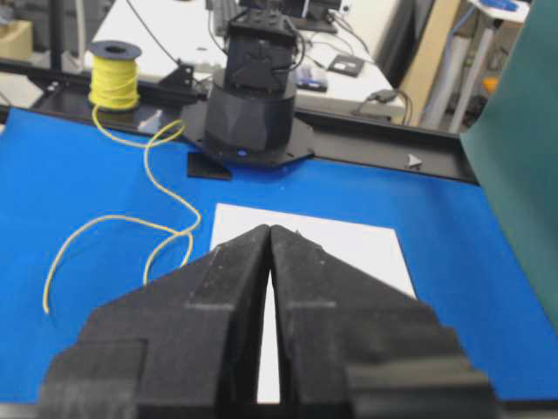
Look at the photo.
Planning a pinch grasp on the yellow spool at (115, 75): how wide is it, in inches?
2.6 in.
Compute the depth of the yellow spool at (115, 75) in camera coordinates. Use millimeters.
804 mm.
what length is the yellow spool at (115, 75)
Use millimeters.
106 mm.
